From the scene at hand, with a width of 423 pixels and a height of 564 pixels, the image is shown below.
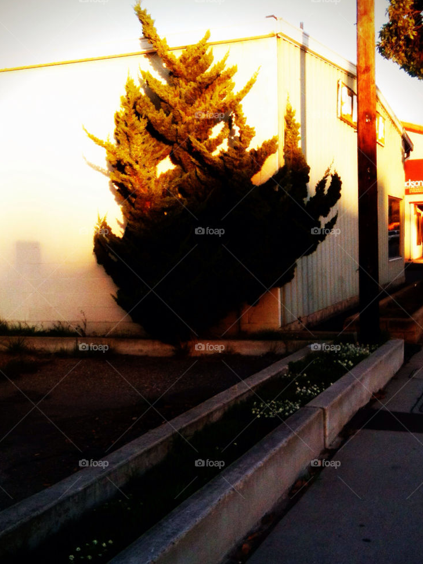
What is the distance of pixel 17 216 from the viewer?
11.5 meters

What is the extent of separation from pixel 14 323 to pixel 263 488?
8167 mm

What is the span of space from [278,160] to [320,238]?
1.44 m

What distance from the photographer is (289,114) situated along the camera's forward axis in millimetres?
9325

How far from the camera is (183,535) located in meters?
3.18

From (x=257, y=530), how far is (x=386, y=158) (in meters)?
15.1

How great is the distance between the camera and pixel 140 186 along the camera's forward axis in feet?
30.0

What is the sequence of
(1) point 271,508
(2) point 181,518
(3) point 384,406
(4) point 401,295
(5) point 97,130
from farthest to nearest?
(4) point 401,295, (5) point 97,130, (3) point 384,406, (1) point 271,508, (2) point 181,518

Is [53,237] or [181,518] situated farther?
[53,237]

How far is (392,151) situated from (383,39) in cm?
403

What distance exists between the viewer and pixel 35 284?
11333mm

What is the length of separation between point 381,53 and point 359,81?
703 cm

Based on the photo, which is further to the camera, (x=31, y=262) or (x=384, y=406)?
(x=31, y=262)

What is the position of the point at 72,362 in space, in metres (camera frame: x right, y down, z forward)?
(-2.04, 1.18, 9.34)

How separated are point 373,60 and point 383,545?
23.1 ft

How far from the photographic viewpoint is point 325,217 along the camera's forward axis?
38.9 ft

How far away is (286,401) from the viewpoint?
6.07 metres

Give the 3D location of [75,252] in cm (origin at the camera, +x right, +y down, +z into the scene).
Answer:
(-236, -52, 1109)

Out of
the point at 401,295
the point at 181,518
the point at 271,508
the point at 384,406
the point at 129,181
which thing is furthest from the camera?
the point at 401,295

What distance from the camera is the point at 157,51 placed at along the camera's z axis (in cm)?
919

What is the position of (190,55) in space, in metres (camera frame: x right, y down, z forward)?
(-0.29, -3.12, 9.03)

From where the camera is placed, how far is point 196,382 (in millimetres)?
8008

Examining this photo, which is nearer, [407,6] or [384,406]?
[384,406]
